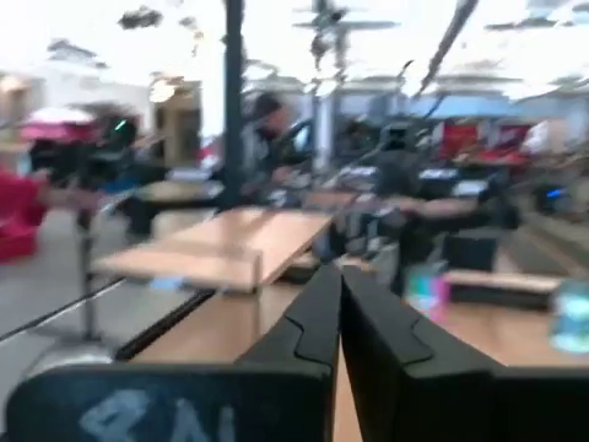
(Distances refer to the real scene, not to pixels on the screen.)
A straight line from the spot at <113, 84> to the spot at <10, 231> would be 1.82 m long.
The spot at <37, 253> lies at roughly 4.05 m from the camera.
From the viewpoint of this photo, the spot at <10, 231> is 3.80 m away.
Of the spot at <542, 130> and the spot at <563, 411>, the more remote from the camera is the spot at <542, 130>.
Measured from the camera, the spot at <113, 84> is 4.32 m away.
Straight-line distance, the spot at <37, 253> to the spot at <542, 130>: 5.46 m.
